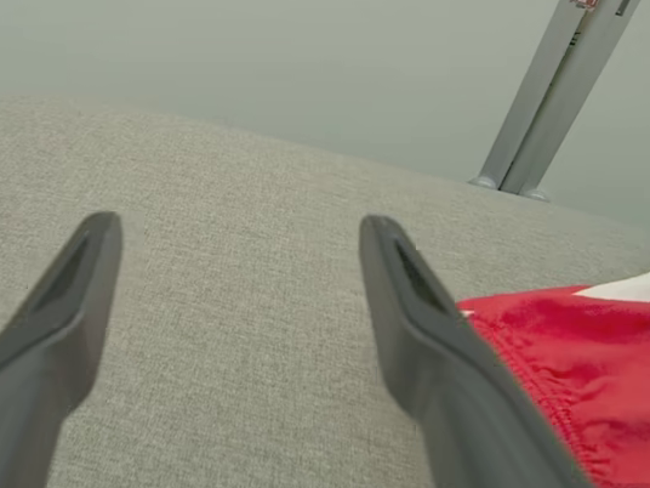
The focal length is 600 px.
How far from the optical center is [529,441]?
0.072 m

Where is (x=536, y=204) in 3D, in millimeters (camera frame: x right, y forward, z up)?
(160, 485, 31)

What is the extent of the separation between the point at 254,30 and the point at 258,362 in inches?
21.17

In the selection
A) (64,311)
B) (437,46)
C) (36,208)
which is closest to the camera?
(64,311)

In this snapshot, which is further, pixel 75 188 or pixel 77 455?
pixel 75 188

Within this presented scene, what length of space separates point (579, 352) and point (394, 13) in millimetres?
493

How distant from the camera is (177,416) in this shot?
237mm

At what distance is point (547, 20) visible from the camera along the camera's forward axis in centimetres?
68.7

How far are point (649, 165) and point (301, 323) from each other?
64.6 centimetres

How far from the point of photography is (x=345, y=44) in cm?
70.8

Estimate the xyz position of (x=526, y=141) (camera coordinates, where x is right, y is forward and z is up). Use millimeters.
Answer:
(248, 778, 129)

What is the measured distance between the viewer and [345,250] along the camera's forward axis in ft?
1.151

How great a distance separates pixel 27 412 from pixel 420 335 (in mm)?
52

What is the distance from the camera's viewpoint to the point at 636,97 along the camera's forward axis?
734 mm

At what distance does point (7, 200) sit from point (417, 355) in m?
0.303

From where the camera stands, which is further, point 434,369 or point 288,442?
point 288,442

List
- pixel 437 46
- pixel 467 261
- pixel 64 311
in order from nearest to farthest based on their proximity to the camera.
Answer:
1. pixel 64 311
2. pixel 467 261
3. pixel 437 46

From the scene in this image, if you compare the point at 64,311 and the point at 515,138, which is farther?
the point at 515,138

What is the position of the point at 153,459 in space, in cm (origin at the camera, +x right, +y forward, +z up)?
(-6.4, 22.0, -8.1)

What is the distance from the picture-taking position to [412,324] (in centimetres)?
8.7

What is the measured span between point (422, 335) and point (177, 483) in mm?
166

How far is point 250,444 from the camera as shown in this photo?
236mm

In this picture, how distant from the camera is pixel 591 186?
80.1 cm
